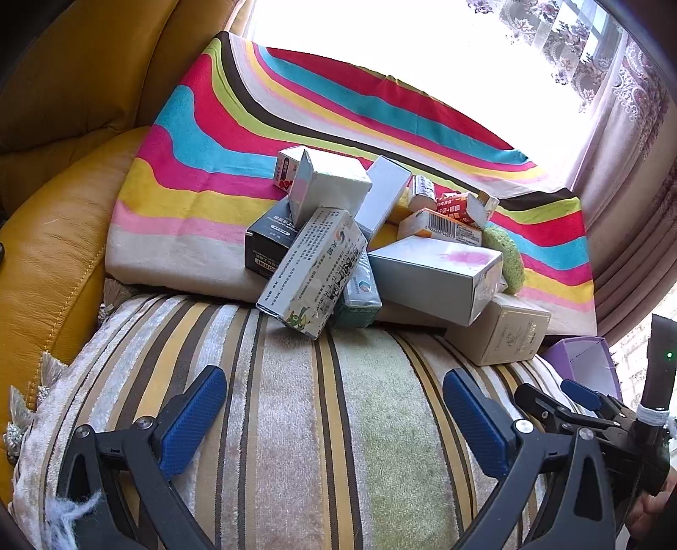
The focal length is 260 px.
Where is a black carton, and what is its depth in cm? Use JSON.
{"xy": [271, 235], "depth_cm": 15.7}
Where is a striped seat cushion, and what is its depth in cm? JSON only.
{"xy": [334, 441], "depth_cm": 10.1}
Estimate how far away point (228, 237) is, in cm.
19.7
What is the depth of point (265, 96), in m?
0.366
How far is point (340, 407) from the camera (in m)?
0.117
